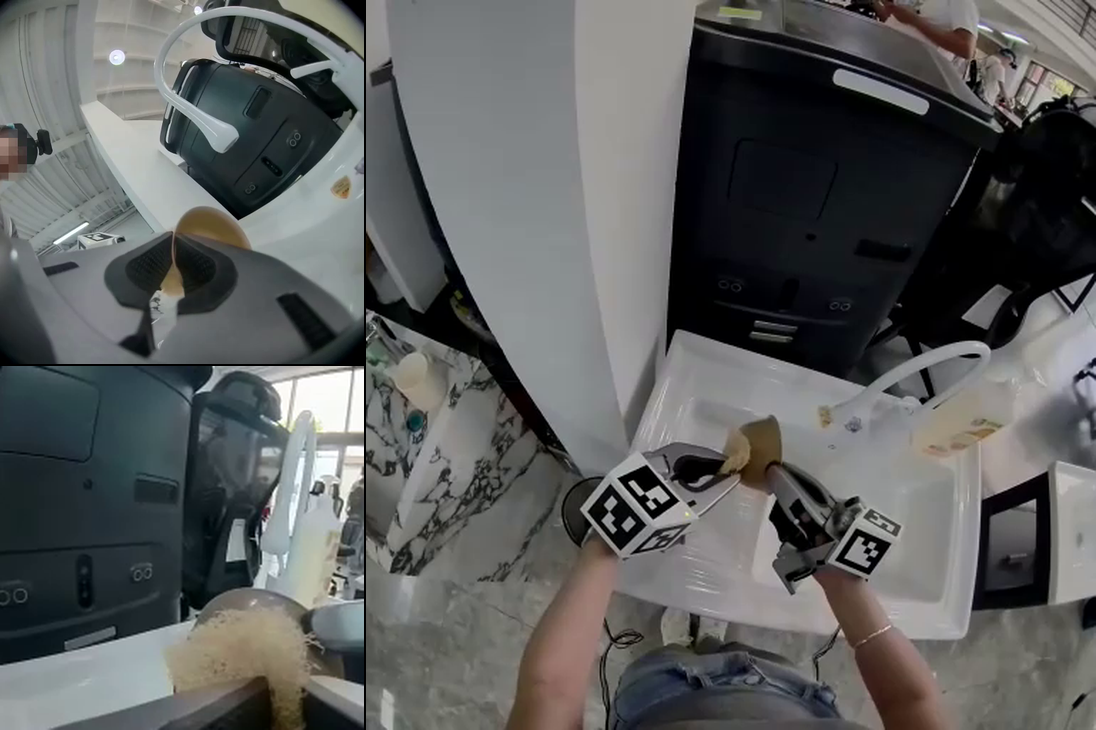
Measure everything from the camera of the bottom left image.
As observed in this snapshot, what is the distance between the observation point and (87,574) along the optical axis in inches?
17.42

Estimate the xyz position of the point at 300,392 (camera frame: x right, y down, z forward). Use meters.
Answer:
(2.384, -3.572, 4.803)

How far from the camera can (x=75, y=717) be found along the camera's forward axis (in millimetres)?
239

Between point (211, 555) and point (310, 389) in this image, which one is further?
point (310, 389)

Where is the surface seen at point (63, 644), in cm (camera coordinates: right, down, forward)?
(-20.2, 15.3, 42.4)

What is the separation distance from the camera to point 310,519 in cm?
43.5

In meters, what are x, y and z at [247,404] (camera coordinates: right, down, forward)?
(0.179, -0.458, 0.736)

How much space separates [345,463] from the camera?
4101 mm

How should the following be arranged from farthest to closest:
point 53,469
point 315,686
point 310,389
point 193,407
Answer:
1. point 310,389
2. point 193,407
3. point 53,469
4. point 315,686

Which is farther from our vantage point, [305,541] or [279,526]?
[305,541]

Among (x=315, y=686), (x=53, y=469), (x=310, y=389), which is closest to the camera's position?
(x=315, y=686)

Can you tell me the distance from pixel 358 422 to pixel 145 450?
5.198m

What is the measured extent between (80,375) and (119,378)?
0.232 feet

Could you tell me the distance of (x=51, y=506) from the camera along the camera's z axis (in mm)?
385

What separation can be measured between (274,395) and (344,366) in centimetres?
518.1

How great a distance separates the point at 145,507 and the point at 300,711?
46.2cm

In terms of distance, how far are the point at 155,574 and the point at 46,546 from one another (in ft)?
0.740

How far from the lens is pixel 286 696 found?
0.085 meters

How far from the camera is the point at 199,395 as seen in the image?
0.682 metres

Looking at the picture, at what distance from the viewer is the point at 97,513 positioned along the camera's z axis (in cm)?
43.8

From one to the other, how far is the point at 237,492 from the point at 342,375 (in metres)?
5.418

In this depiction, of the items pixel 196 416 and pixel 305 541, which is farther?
pixel 196 416

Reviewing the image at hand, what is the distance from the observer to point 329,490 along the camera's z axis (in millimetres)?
443
